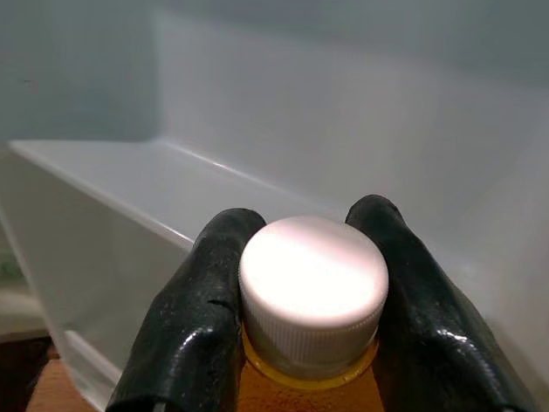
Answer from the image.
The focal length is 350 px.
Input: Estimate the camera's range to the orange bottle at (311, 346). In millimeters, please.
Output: 60mm.
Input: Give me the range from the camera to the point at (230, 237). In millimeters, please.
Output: 75mm.
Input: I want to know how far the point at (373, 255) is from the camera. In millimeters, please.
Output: 67mm.
